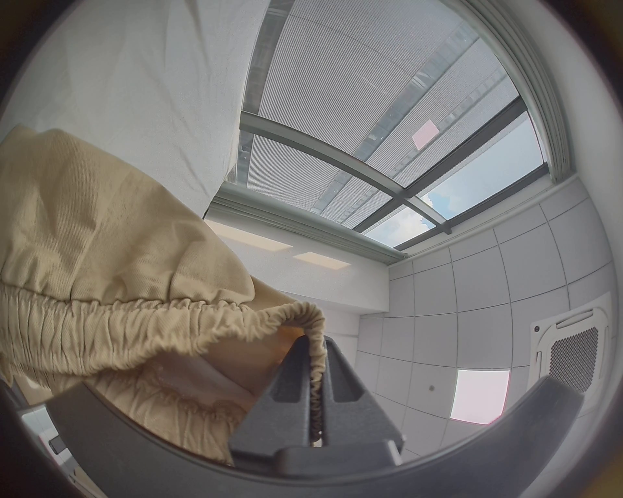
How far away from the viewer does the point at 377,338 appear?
2.409 metres

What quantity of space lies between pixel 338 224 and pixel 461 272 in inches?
63.03

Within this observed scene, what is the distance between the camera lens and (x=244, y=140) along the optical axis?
118.3 cm

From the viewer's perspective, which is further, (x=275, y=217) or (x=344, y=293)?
(x=344, y=293)

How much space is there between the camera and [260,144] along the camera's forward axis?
48.36 inches

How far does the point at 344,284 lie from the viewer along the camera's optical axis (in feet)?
7.469

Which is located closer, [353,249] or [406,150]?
[406,150]

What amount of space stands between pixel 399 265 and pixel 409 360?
1421 millimetres

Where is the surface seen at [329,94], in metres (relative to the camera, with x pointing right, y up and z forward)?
(0.127, 1.052, 0.886)

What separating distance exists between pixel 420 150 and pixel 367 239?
1.256m

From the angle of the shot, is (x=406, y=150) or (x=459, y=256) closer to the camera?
(x=406, y=150)

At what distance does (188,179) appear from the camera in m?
0.675

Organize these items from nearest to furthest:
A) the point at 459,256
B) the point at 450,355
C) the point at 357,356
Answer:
the point at 450,355
the point at 459,256
the point at 357,356

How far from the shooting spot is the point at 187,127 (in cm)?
48.1

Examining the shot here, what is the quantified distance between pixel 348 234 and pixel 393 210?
0.608 meters

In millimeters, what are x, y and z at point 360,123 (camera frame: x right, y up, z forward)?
(369, 940, 1045)

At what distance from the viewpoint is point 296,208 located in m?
1.818

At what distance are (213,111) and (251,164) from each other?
32.91 inches

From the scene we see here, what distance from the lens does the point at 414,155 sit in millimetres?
1177

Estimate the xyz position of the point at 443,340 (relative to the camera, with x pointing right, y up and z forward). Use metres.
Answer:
(1.540, -1.065, 1.486)

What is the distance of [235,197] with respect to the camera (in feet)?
5.397

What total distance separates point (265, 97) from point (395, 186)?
1.363 m

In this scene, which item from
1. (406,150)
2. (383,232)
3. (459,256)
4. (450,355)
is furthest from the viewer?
(383,232)
